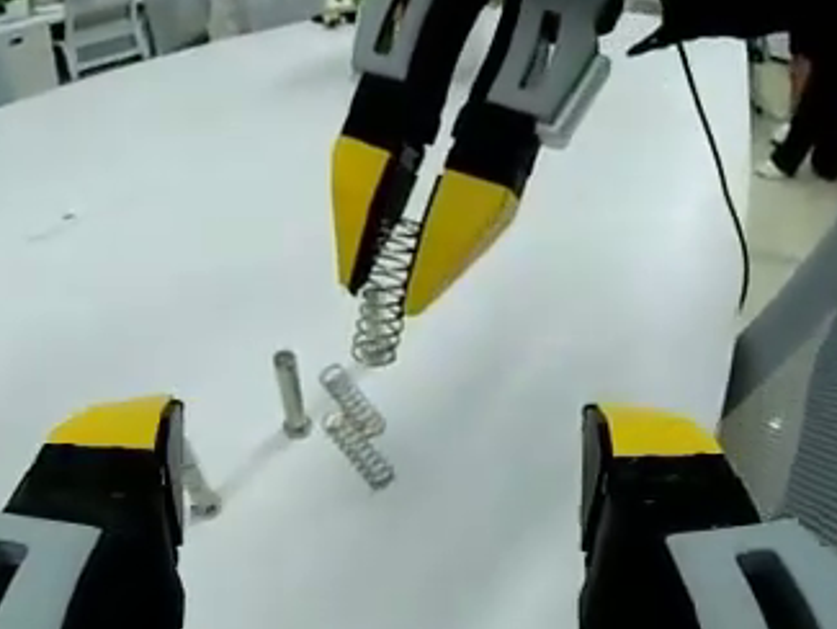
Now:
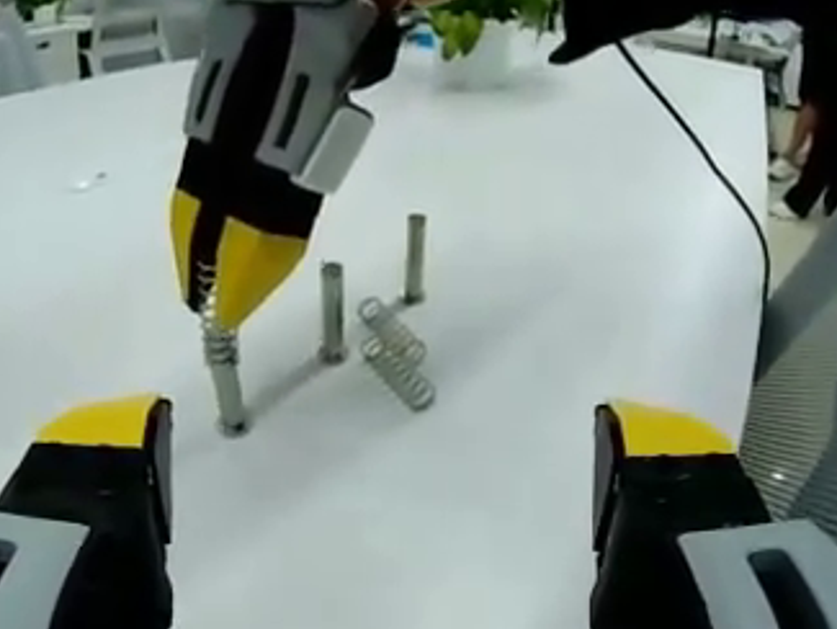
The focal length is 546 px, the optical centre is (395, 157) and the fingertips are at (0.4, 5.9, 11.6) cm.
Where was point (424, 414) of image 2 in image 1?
[386, 489]
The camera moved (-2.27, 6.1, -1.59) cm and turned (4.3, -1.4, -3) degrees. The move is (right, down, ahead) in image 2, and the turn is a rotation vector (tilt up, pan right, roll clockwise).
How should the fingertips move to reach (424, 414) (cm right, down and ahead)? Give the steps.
In image 1: (386, 489)
Lens distortion: too large to triangulate
Depth ≈ 24.6 cm
Right of the camera ≈ 1.4 cm
Down from the camera ≈ 12.6 cm
From the fingertips = (right, down, depth) − fingertips = (1.4, 12.6, 24.6) − (0.4, 5.9, 11.6) = (1.0, 6.7, 13.0) cm
Between the fingers? no
